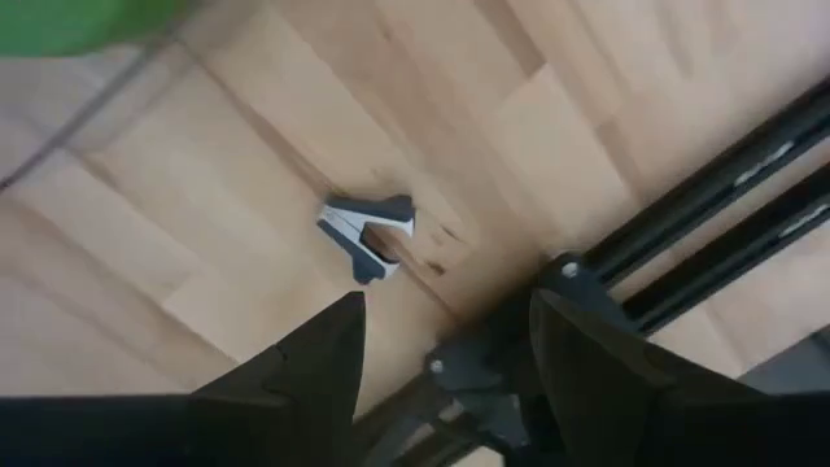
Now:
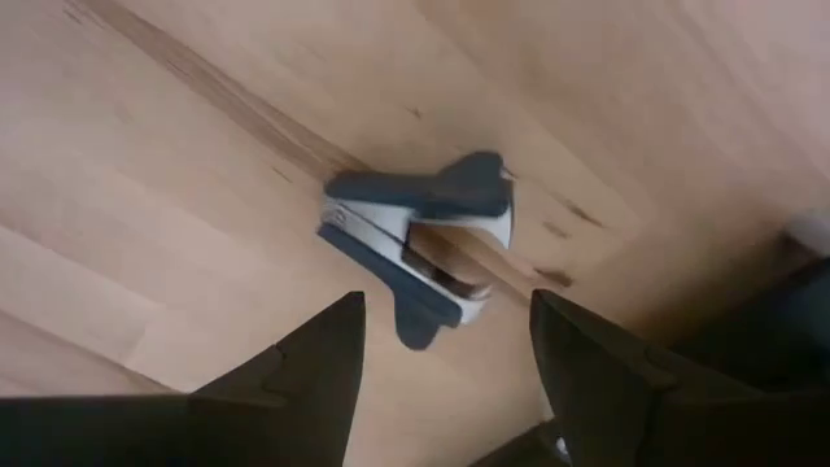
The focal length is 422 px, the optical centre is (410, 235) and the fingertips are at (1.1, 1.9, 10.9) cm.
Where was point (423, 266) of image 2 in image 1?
[369, 248]
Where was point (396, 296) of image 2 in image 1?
[353, 259]
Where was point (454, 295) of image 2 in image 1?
[383, 262]
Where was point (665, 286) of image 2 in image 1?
[491, 279]
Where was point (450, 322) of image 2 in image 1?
[379, 276]
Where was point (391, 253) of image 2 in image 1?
[354, 239]
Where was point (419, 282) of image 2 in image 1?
[366, 254]
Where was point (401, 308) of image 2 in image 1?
[356, 265]
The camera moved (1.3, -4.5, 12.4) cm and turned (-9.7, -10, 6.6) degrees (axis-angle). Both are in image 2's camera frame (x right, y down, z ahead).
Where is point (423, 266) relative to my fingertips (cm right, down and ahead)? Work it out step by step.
Match in image 1: (369, 248)
Lens distortion: small
Corrected for the turn = (369, 248) rotated by (9.7, 10, -6.6) degrees = (440, 177)
Disparity in y = 177 − 266 = -89 px
Pixels from centre = 177 − 235 = -58 px
Depth = (focal length × move down − pixels from centre × move ahead) ÷ disparity = (422 × (-4.5) − (-58) × 12.4) ÷ (-89) = (-1899 − (-719.2)) ÷ (-89) = -1179.8 ÷ (-89) = 13.3 cm
Right of the camera = (x − centre x) × depth ÷ focal length = (423 − 410) × 13.3 ÷ 422 = 0.4 cm
Down from the camera = (y − centre y) × depth ÷ focal length = (266 − 235) × 13.3 ÷ 422 = 1.0 cm
Offset = (right, down, depth) − fingertips = (0.4, 1.0, 13.3) − (1.1, 1.9, 10.9) = (-0.7, -0.9, 2.4) cm
Between the fingers? no
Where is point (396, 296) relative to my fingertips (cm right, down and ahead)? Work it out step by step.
Match in image 1: (353, 259)
Lens distortion: small
Corrected for the turn = (353, 259) rotated by (9.7, 10, -6.6) degrees = (426, 190)
Disparity in y = 190 − 296 = -106 px
Pixels from centre = 190 − 235 = -45 px
Depth = (focal length × move down − pixels from centre × move ahead) ÷ disparity = (422 × (-4.5) − (-45) × 12.4) ÷ (-106) = (-1899 − (-558)) ÷ (-106) = -1341 ÷ (-106) = 12.7 cm
Right of the camera = (x − centre x) × depth ÷ focal length = (396 − 410) × 12.7 ÷ 422 = -0.4 cm
Down from the camera = (y − centre y) × depth ÷ focal length = (296 − 235) × 12.7 ÷ 422 = 1.8 cm
Offset = (right, down, depth) − fingertips = (-0.4, 1.8, 12.7) − (1.1, 1.9, 10.9) = (-1.5, -0.1, 1.8) cm
Between the fingers? no
